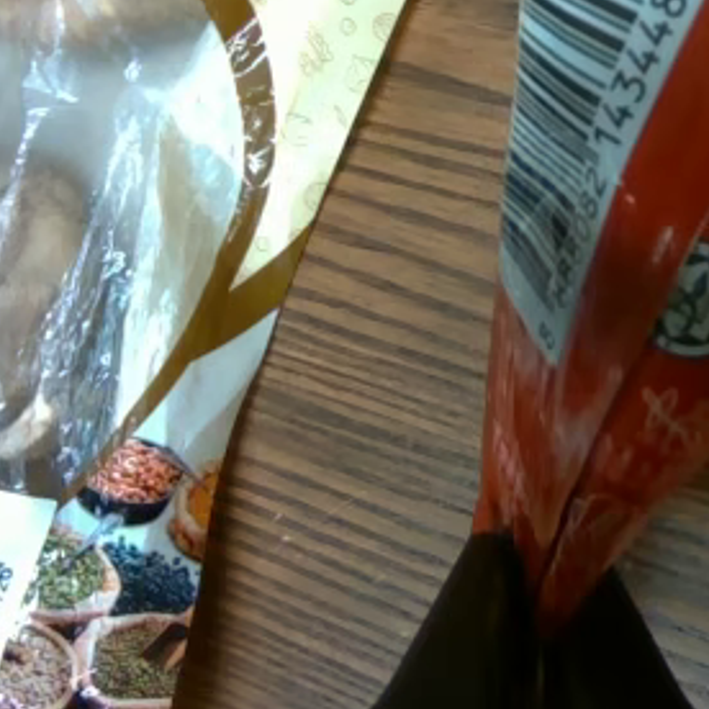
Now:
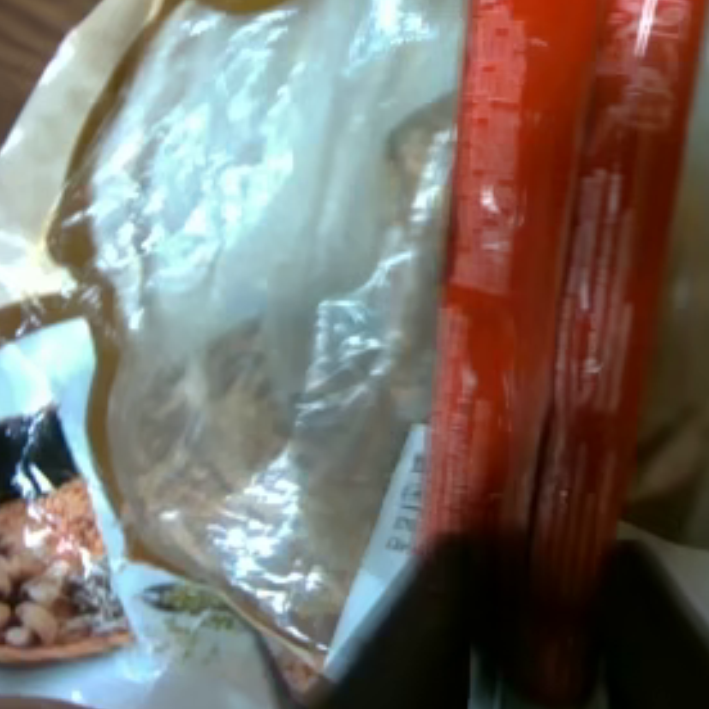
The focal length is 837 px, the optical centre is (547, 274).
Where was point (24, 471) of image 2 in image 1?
out of view
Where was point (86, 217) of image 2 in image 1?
out of view
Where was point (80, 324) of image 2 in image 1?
out of view
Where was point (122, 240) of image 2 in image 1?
out of view
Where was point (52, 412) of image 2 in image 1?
out of view
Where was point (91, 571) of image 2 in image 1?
out of view
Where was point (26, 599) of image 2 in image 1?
out of view
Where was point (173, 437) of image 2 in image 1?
out of view
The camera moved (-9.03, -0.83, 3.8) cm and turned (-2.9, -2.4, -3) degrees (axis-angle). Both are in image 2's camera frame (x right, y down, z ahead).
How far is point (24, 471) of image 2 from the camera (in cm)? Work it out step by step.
Match in image 1: out of view, so can't triangulate
Estimated depth ~ 11.5 cm
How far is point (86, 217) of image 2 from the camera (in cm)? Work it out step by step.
Match in image 1: out of view, so can't triangulate
Estimated depth ~ 11.6 cm
